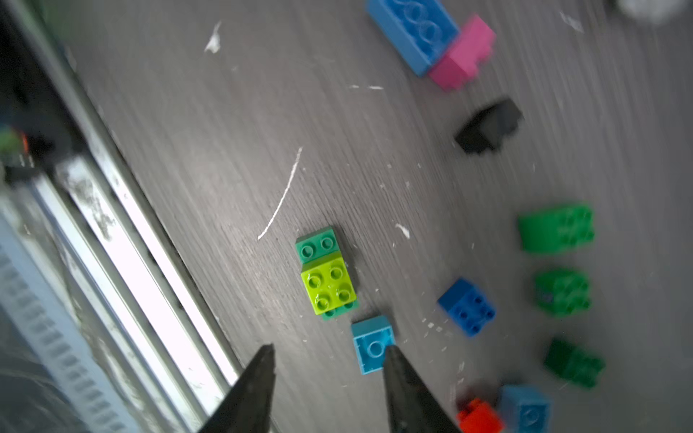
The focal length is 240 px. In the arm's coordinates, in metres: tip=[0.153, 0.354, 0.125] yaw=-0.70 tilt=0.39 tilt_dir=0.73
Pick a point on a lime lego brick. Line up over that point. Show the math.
Lime lego brick: at (326, 278)
Going straight down, the gripper lands at: (329, 286)
Gap right in the image: about -0.002 m
Gap up in the image: about 0.005 m
Image right, in the arm's axes = (cos(yaw), sin(yaw)) = (cos(-0.70), sin(-0.70)) = (0.765, -0.644)
Image up, in the arm's axes = (-sin(yaw), cos(yaw)) = (0.644, 0.765)
Move = gap right * image right + gap up * image up = -0.002 * (0.765, -0.644) + 0.005 * (0.644, 0.765) = (0.002, 0.005) m
Goal = tip + move = (0.153, 0.354) + (0.002, 0.005) = (0.155, 0.359) m
Length of the move = sqrt(0.002^2 + 0.005^2) = 0.005 m
Already lined up (within 0.02 m)? 0.005 < 0.02, so yes
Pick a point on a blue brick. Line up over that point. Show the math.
Blue brick: at (463, 301)
Going straight down, the gripper lands at: (329, 286)
Gap right in the image: about 0.113 m
Gap up in the image: about -0.020 m
Image right, in the arm's axes = (cos(yaw), sin(yaw)) = (cos(-0.70), sin(-0.70)) = (0.765, -0.644)
Image up, in the arm's axes = (-sin(yaw), cos(yaw)) = (0.644, 0.765)
Move = gap right * image right + gap up * image up = 0.113 * (0.765, -0.644) + (-0.020) * (0.644, 0.765) = (0.074, -0.088) m
Goal = tip + move = (0.153, 0.354) + (0.074, -0.088) = (0.227, 0.266) m
Length of the move = sqrt(0.074^2 + (-0.088)^2) = 0.115 m
Already lined up (within 0.02 m)? 0.115 >= 0.02, so no
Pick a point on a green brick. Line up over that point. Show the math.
Green brick: at (554, 230)
Going straight down, the gripper lands at: (329, 286)
Gap right in the image: about 0.188 m
Gap up in the image: about 0.035 m
Image right, in the arm's axes = (cos(yaw), sin(yaw)) = (cos(-0.70), sin(-0.70)) = (0.765, -0.644)
Image up, in the arm's axes = (-sin(yaw), cos(yaw)) = (0.644, 0.765)
Move = gap right * image right + gap up * image up = 0.188 * (0.765, -0.644) + 0.035 * (0.644, 0.765) = (0.166, -0.094) m
Goal = tip + move = (0.153, 0.354) + (0.166, -0.094) = (0.319, 0.260) m
Length of the move = sqrt(0.166^2 + (-0.094)^2) = 0.191 m
Already lined up (within 0.02 m)? 0.191 >= 0.02, so no
